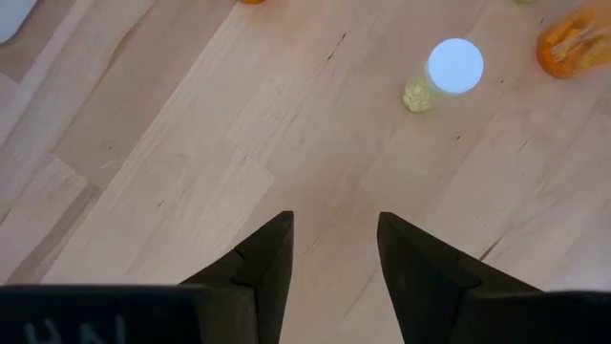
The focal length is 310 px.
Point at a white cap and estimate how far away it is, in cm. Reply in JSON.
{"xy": [454, 65], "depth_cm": 14.8}
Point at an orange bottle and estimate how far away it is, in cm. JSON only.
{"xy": [574, 47], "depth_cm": 19.4}
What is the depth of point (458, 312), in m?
0.06
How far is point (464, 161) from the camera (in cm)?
20.9
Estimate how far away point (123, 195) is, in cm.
21.8
